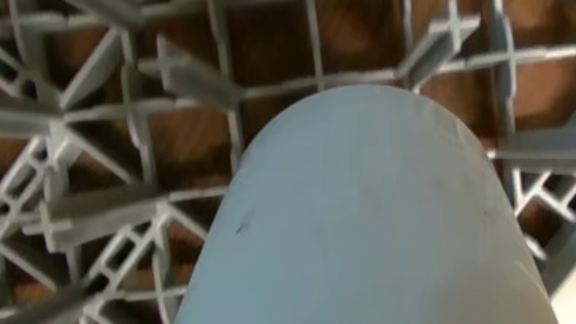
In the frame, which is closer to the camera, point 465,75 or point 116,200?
point 116,200

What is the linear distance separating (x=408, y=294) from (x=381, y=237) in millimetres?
11

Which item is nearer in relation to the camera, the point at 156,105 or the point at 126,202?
the point at 126,202

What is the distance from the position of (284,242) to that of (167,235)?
15.1cm

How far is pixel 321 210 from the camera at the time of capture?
8.3 centimetres

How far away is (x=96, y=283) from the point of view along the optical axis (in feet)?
0.73

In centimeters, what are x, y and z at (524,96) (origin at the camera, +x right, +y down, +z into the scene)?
(10.0, -2.8, 21.0)

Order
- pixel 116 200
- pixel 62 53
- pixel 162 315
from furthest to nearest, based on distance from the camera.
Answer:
pixel 62 53, pixel 162 315, pixel 116 200

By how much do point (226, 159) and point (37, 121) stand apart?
0.07 metres

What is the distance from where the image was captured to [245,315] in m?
0.07

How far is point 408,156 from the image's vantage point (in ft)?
0.31

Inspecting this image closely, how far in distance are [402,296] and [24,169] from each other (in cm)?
19.7

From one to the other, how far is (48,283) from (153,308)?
0.140 ft

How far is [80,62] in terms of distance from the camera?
0.23 meters

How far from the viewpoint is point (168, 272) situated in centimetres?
21.7

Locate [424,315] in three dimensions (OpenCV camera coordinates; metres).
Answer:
(0.018, 0.020, 0.065)

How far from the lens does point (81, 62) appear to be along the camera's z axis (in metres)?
0.23

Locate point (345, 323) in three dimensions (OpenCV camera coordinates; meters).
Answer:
(0.007, 0.020, 0.064)

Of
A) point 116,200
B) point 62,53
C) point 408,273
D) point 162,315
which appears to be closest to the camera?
point 408,273

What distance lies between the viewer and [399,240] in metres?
0.07

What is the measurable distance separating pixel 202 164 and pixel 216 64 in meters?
0.04

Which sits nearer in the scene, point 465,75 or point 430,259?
point 430,259

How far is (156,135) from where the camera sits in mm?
224
